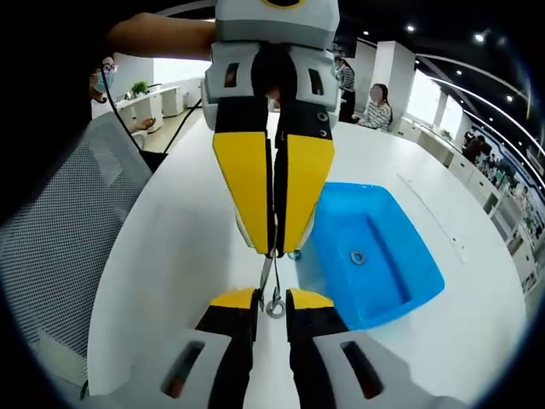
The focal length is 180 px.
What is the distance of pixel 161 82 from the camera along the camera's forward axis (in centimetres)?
298.5

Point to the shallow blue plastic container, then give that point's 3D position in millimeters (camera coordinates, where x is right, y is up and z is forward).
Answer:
(400, 281), at (155, -89, 165)

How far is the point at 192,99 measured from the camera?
352.5 centimetres

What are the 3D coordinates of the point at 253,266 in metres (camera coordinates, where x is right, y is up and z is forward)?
(-0.021, -0.060, 0.180)

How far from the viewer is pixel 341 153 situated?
0.424 m

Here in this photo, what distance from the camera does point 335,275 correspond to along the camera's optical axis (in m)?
0.148

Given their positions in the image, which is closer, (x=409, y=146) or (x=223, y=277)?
(x=223, y=277)

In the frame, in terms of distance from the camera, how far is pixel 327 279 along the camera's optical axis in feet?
0.548

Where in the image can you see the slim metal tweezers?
(270, 274)

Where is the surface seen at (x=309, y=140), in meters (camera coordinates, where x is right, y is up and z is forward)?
(0.015, 0.029, 0.071)

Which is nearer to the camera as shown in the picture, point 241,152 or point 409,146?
point 241,152

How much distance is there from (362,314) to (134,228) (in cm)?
27.2

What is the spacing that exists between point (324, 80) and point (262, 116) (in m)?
0.048

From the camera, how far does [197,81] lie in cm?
323.7

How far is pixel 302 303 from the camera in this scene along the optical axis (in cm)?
8.5

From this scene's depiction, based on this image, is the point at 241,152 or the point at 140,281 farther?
the point at 140,281

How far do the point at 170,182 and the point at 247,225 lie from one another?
27.1 cm

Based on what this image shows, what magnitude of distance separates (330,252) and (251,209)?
0.121 metres

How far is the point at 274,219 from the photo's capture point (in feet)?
0.236
